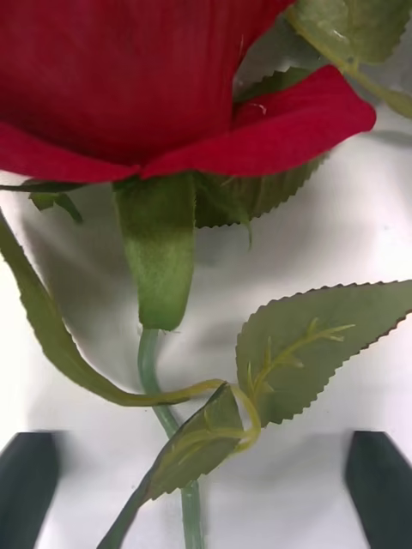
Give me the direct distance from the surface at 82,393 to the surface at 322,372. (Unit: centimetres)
7.1 cm
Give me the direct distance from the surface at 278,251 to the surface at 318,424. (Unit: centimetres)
5.7 cm
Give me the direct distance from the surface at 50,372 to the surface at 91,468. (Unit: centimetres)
3.3 cm
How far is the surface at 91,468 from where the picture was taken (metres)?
Close to 0.105 m.
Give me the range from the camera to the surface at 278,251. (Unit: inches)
Depth: 4.0 in.
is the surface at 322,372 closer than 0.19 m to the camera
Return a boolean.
True
